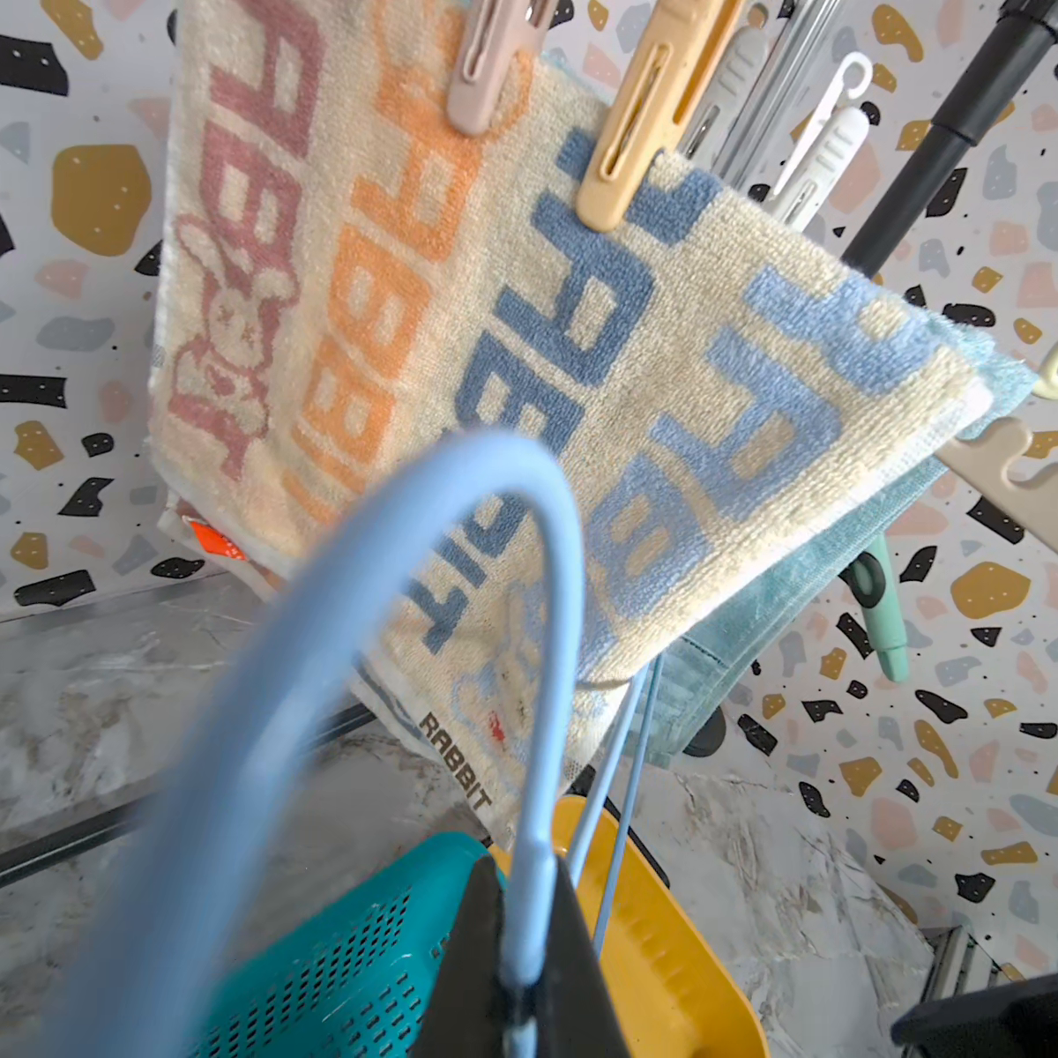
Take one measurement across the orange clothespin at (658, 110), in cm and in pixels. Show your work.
Actual size ~ 2.0 cm
Edge pixels: (618, 93), (686, 123)
Size in the image = sqrt((686 - 618)**2 + (123 - 93)**2) = 74 px
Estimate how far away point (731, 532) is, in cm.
17.8
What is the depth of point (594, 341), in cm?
19.5
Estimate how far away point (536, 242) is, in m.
0.192
